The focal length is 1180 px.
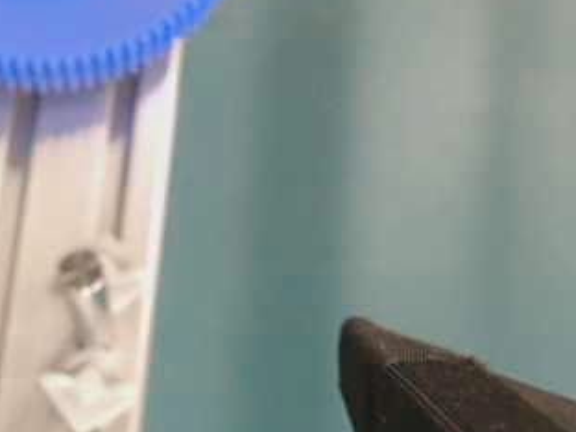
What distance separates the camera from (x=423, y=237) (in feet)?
1.160

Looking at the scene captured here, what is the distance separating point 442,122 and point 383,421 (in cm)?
22.9

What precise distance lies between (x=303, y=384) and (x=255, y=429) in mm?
19

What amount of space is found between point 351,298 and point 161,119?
7.6 centimetres

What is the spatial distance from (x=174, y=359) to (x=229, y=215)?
0.155 feet

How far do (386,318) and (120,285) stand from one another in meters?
0.081

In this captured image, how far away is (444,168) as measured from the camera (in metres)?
0.361

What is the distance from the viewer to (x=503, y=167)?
36.3 cm

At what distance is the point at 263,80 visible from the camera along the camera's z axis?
36.6cm

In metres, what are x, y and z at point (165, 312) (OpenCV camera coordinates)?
(-0.035, 0.028, 0.338)

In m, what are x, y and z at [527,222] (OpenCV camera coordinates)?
(0.071, 0.002, 0.358)

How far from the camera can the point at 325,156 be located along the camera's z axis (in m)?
0.359

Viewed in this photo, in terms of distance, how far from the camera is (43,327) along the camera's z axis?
309mm

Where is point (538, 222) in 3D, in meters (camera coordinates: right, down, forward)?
(0.075, 0.002, 0.358)

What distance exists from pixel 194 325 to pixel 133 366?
33mm

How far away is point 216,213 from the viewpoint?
35.0cm

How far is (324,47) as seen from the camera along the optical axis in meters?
0.371

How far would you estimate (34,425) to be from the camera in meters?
0.302
